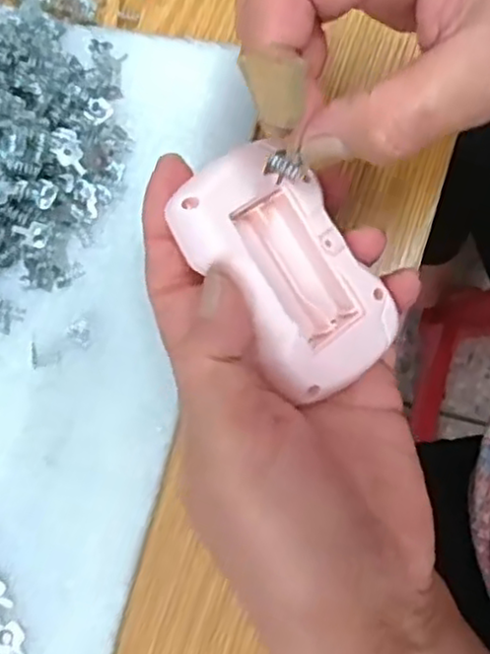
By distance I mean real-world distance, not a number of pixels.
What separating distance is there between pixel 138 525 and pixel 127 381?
0.054 meters

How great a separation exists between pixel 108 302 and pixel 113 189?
0.155ft

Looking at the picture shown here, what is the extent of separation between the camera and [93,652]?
27.6cm

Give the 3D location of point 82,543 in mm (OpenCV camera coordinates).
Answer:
(-60, 80, 278)

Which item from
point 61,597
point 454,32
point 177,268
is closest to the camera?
point 454,32

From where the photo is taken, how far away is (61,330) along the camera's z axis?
284 mm

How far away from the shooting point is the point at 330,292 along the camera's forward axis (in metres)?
0.246

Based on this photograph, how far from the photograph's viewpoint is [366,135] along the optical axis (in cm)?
19.2

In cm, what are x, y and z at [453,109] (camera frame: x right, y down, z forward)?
(5.8, -6.1, 18.5)

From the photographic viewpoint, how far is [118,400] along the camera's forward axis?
11.01 inches

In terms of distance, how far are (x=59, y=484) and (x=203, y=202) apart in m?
0.130

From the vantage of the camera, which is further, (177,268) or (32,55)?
(32,55)

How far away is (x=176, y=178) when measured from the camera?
0.234 meters

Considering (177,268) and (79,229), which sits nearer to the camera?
(177,268)

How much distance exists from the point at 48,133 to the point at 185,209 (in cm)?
9.4

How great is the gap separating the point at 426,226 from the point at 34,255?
0.531 ft

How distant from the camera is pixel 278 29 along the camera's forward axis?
0.582 ft

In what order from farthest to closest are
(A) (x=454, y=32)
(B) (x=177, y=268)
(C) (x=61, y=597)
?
(C) (x=61, y=597), (B) (x=177, y=268), (A) (x=454, y=32)

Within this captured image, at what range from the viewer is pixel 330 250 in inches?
9.33

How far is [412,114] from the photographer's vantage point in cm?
18.6

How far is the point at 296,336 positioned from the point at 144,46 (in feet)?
0.515

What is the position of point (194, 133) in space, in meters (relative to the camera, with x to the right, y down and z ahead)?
(-0.021, -0.084, 0.294)

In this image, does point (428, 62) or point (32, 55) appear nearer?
point (428, 62)
